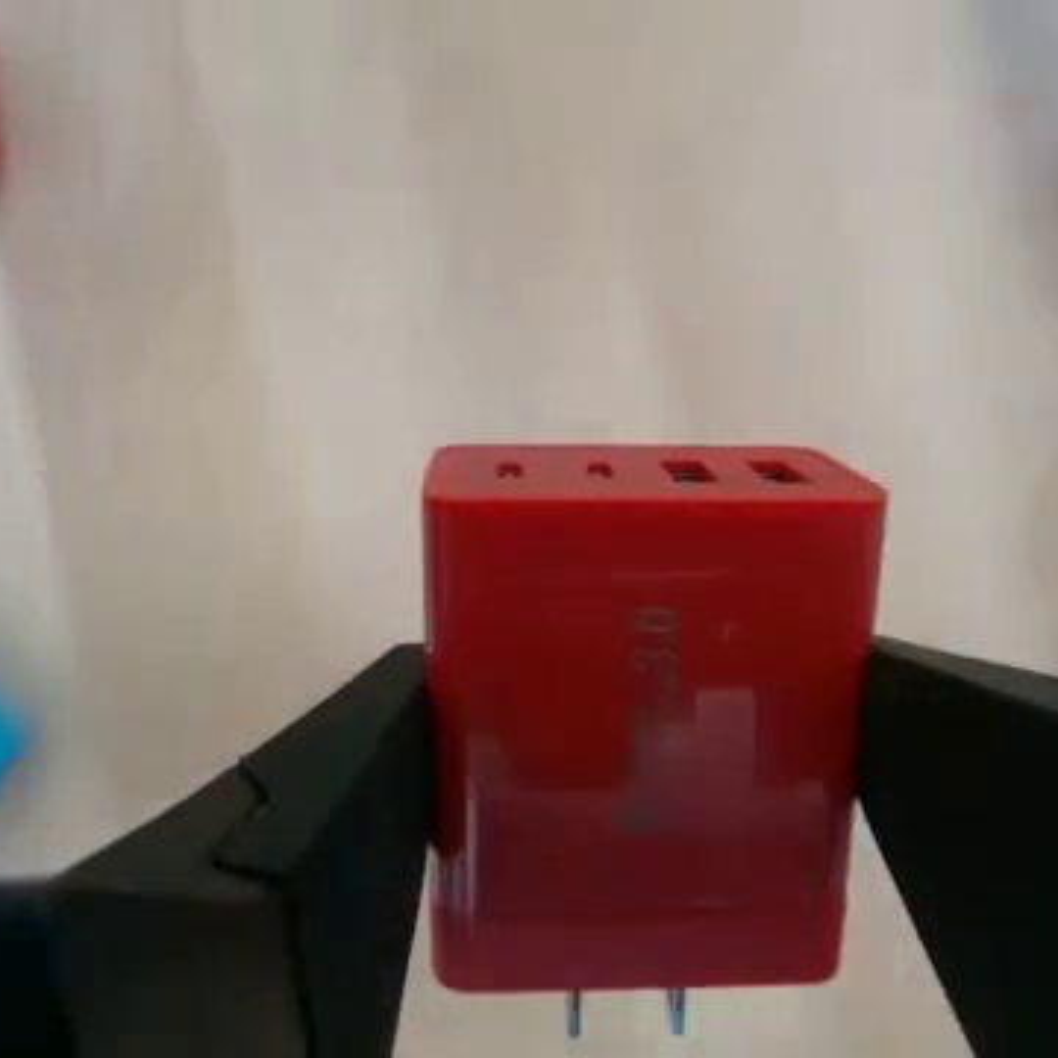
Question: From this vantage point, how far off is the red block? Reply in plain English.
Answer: 93 millimeters.

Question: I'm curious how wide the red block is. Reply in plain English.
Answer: Somewhere near 41 millimeters.

